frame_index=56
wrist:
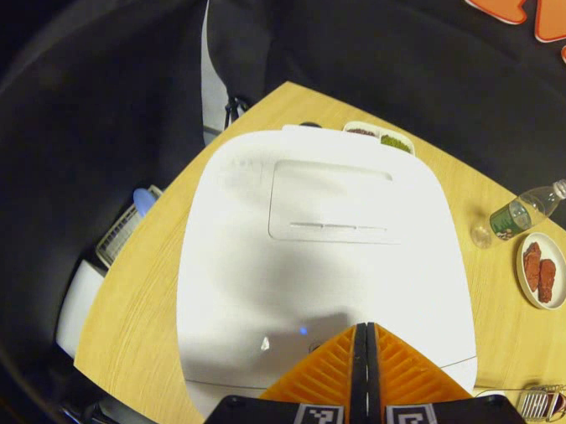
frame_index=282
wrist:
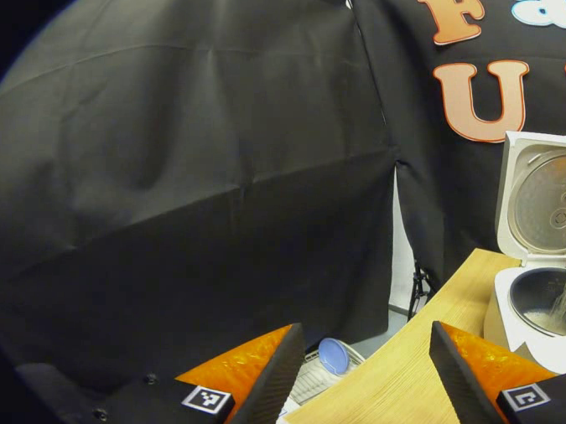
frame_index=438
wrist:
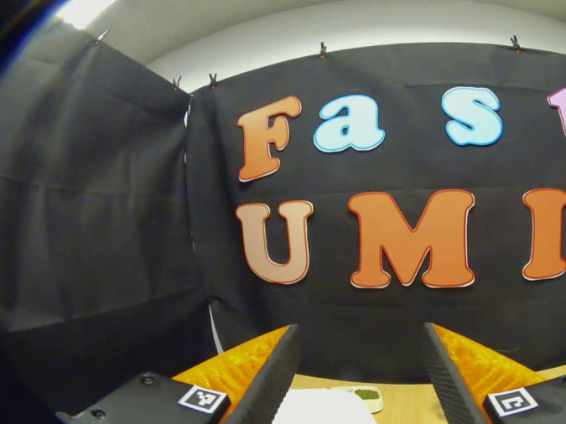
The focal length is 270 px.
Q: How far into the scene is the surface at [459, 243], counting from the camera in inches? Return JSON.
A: {"result_in": 22.8}
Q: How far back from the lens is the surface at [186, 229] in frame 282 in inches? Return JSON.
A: {"result_in": 20.5}
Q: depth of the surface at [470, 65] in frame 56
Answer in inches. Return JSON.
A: {"result_in": 13.5}
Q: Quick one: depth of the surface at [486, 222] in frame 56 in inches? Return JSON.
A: {"result_in": 14.3}
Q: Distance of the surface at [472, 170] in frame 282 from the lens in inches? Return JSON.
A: {"result_in": 28.4}
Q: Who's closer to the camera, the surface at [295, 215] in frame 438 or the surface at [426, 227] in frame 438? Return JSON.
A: {"result": "surface at [426, 227] in frame 438"}
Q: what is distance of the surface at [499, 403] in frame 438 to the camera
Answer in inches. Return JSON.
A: {"result_in": 1.6}
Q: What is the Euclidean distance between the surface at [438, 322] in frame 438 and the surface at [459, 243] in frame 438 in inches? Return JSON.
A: {"result_in": 10.5}
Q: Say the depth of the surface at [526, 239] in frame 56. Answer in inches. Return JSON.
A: {"result_in": 14.6}
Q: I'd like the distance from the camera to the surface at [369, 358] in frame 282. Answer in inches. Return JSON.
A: {"result_in": 16.1}
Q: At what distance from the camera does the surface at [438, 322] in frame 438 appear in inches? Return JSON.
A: {"result_in": 23.3}
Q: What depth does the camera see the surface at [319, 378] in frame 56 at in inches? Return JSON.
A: {"result_in": 3.8}
